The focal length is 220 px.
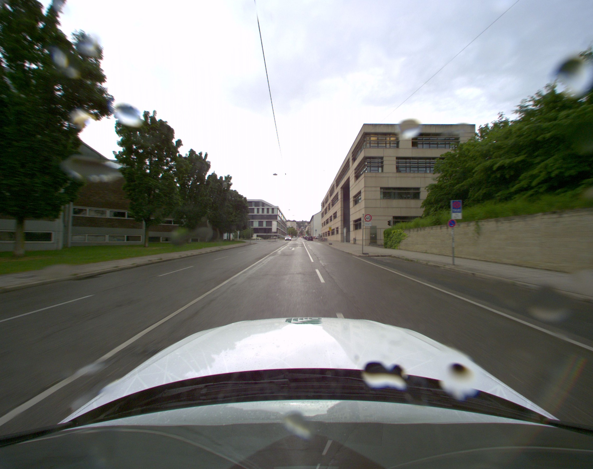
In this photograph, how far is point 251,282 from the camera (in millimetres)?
7165

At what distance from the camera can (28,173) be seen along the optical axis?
12301 mm

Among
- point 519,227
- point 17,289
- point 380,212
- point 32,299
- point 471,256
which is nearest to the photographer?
point 32,299

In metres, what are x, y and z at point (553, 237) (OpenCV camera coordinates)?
(10.10, 0.15, 8.87)

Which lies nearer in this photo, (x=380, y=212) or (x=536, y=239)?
(x=536, y=239)

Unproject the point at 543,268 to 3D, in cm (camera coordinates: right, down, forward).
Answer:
(1005, 143, 918)

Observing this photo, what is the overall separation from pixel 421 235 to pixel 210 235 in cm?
4997

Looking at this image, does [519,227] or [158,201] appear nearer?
[519,227]

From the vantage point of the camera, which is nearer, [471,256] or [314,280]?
[314,280]

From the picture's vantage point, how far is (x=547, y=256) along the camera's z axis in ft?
29.7

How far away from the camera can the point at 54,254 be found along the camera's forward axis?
14540 mm

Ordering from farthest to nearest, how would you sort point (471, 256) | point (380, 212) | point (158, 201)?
point (380, 212), point (158, 201), point (471, 256)

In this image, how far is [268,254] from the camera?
57.9 ft

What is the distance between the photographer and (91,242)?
24.8m

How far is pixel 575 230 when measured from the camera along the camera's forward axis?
26.8 ft

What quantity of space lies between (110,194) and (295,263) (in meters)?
26.8

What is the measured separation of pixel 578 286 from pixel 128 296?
1234 cm

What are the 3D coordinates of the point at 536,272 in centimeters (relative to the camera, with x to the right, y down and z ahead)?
(890, 147, 837)

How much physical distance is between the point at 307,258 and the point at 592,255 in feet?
38.8

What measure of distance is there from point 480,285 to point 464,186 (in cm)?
1284

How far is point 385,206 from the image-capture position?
106ft

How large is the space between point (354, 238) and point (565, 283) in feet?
101

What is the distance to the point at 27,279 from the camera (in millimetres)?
7791
